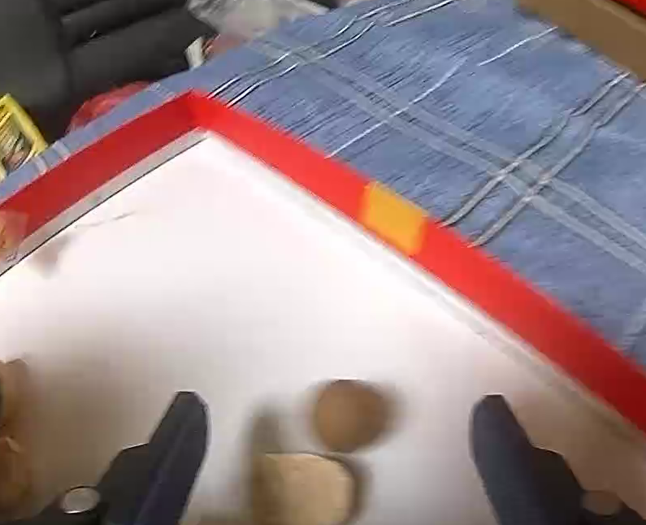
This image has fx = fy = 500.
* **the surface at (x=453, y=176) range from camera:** 21.7 centimetres.
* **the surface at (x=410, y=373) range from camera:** 15.5 centimetres.
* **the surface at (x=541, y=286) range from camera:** 17.6 centimetres.
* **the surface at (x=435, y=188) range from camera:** 21.4 centimetres.
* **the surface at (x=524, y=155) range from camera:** 22.2 centimetres.
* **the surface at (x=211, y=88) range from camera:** 28.0 centimetres.
